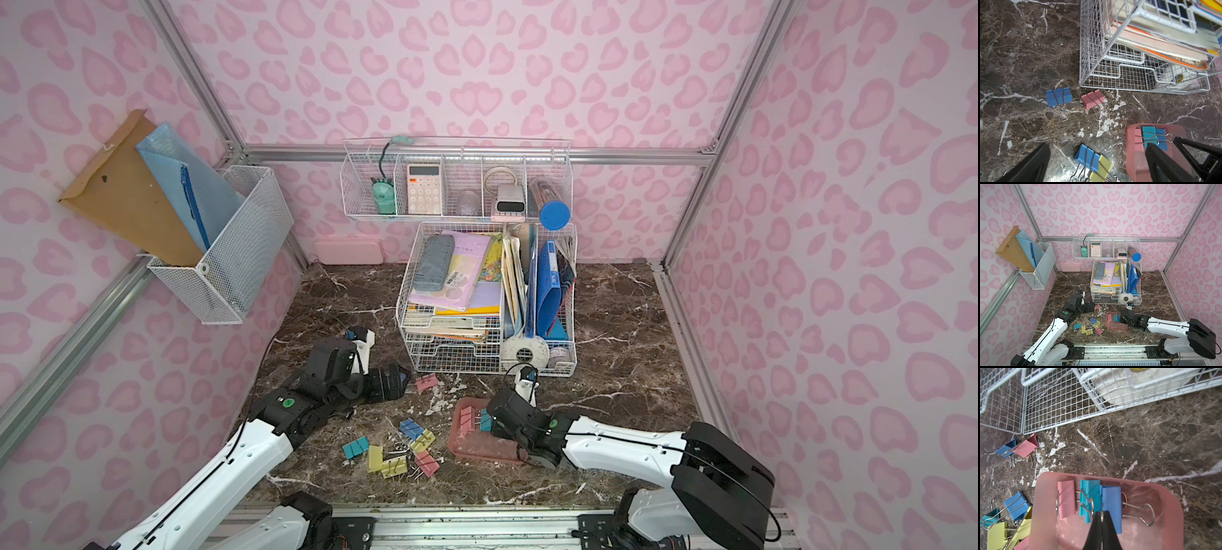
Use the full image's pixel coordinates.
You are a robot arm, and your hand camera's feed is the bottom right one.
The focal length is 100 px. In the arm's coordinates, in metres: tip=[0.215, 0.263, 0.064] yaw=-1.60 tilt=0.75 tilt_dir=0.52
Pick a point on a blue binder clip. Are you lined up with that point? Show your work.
Blue binder clip: at (1112, 502)
Where the gripper would land if lowered straight down: (1112, 507)
Error right in the picture ≈ 0.000 m
Error up in the picture ≈ 0.007 m
Picture right, in the arm's axes = (cos(yaw), sin(yaw)) = (cos(-1.60), sin(-1.60)) = (-0.029, -1.000)
Picture up, in the arm's axes = (-sin(yaw), cos(yaw)) = (1.000, -0.029)
Move = error right × picture right + error up × picture up = 0.000 × (-0.029, -1.000) + 0.007 × (1.000, -0.029) = (0.007, 0.000) m
Target = tip + move = (0.215, 0.263) + (0.007, 0.000) = (0.222, 0.263) m
Distance to move = √(0.007² + 0.000²) = 0.007 m
Lined up (within 0.02 m)? 0.007 < 0.02, so yes
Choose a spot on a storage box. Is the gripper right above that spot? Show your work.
Storage box: at (1044, 494)
Where the gripper would land if lowered straight down: (1112, 507)
Error right in the picture ≈ -0.114 m
Error up in the picture ≈ 0.007 m
Picture right, in the arm's axes = (cos(yaw), sin(yaw)) = (cos(-1.60), sin(-1.60)) = (-0.029, -1.000)
Picture up, in the arm's axes = (-sin(yaw), cos(yaw)) = (1.000, -0.029)
Move = error right × picture right + error up × picture up = -0.114 × (-0.029, -1.000) + 0.007 × (1.000, -0.029) = (0.010, 0.114) m
Target = tip + move = (0.215, 0.263) + (0.010, 0.114) = (0.225, 0.377) m
Distance to move = √(0.010² + 0.114²) = 0.114 m
Lined up (within 0.02 m)? 0.114 ≥ 0.02, so no
